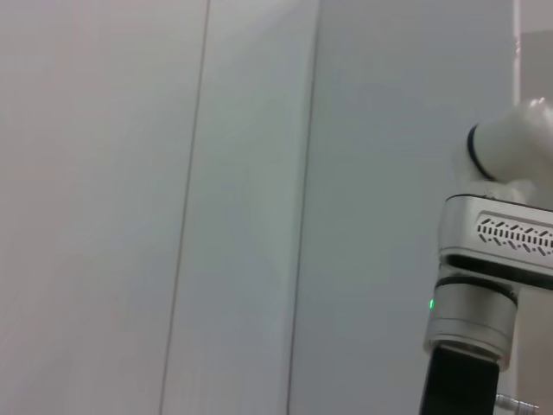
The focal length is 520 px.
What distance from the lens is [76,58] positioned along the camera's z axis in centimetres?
55.1

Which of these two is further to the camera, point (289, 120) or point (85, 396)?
point (289, 120)

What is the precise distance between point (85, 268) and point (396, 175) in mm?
636

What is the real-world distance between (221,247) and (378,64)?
532mm

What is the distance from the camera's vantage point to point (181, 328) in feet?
2.307

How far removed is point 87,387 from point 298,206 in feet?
1.979

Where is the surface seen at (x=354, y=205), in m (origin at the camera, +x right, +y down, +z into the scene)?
(0.164, -0.010, 1.028)

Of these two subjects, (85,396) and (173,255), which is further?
(173,255)

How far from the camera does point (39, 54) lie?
1.676 ft

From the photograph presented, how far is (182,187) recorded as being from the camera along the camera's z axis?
0.712 meters

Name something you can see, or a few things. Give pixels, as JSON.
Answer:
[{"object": "arm joint", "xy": [492, 277]}]

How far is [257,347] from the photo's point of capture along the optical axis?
896mm

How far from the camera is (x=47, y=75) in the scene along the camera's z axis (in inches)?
20.37

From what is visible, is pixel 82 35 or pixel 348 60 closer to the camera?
pixel 82 35

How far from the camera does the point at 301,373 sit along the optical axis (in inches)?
39.48

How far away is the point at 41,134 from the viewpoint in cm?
50.9

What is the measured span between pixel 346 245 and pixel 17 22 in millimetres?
694

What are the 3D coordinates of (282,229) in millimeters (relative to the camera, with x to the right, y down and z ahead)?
(22, 36, 995)
